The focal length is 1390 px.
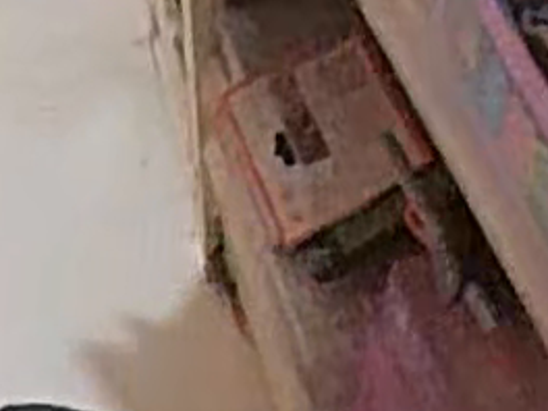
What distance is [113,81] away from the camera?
88.48 inches

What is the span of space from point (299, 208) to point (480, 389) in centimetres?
25.0

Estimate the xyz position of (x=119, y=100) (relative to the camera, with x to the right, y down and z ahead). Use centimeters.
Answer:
(-24.9, -17.2, 234.1)

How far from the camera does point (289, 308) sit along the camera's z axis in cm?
97.9

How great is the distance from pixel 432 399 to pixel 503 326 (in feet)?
0.289

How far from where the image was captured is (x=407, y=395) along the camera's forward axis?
830mm

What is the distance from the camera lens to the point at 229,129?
105.1 centimetres

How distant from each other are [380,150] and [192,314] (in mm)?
412

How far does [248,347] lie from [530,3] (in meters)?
0.689

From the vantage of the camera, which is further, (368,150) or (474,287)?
(368,150)

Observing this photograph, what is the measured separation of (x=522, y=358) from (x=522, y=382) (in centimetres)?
1.4

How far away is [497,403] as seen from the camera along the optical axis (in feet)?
2.484

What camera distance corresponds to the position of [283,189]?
1.005 meters

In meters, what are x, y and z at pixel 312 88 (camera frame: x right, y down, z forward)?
(0.028, -0.086, 1.027)

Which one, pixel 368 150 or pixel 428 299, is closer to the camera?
pixel 428 299

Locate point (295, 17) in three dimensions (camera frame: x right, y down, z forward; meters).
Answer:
(0.017, -0.147, 1.099)

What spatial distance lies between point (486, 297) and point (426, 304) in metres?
0.054

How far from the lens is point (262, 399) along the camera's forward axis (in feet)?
4.028

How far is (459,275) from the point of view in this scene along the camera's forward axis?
2.482ft

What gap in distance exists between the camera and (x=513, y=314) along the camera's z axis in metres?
0.732
